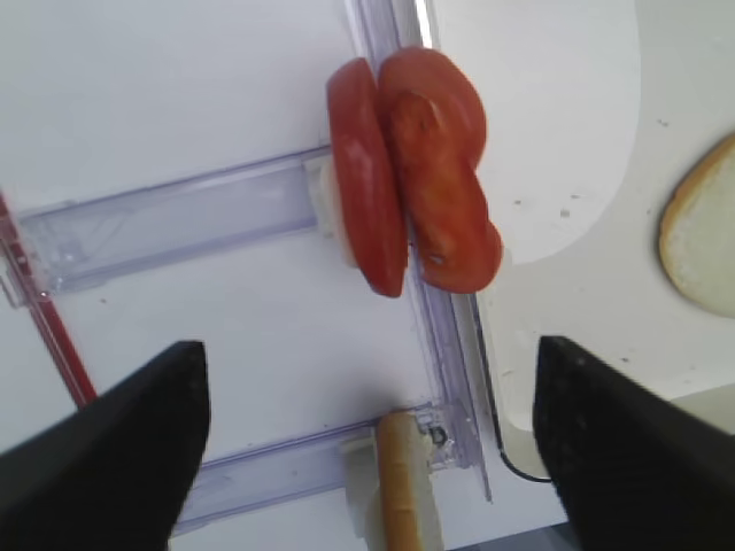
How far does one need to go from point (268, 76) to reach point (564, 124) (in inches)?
4.89

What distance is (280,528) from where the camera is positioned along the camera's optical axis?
30.4 cm

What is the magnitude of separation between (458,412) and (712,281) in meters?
0.137

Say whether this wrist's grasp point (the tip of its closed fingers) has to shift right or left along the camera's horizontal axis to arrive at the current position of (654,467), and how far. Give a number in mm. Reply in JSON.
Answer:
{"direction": "right", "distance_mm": 36}

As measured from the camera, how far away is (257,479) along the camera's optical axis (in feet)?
0.955

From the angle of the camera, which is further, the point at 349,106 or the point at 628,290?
the point at 628,290

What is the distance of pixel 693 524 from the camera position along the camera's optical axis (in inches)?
2.58

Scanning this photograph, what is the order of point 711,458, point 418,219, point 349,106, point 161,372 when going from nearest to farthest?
point 711,458
point 161,372
point 349,106
point 418,219

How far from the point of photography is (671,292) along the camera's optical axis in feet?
0.892

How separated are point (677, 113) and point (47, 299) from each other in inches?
11.10

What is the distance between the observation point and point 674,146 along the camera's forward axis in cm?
24.6

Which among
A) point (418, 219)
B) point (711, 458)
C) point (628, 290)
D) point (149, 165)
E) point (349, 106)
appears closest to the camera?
point (711, 458)

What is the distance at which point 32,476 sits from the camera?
6.8 centimetres

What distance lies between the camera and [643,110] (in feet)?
0.785

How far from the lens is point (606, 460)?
8.9 centimetres

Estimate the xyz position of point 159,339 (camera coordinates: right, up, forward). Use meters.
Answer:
(-0.096, -0.041, 0.258)

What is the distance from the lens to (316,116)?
229mm

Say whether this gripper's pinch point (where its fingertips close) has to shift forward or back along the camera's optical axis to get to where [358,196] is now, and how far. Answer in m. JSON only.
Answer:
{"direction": "forward", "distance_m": 0.057}

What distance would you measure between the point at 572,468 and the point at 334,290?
6.54 inches

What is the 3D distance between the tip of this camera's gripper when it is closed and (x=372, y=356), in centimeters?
15.3

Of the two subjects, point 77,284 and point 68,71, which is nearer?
point 68,71

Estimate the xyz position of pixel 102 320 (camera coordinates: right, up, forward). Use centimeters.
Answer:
(-11.9, -3.2, 25.3)

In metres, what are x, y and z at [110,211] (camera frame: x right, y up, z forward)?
(-0.107, 0.015, 0.236)

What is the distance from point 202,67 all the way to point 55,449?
6.87 inches

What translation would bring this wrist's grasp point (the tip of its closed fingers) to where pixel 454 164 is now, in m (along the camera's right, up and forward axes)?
(0.027, 0.056, 0.066)

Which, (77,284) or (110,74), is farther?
(77,284)

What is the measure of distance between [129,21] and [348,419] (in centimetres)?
20.1
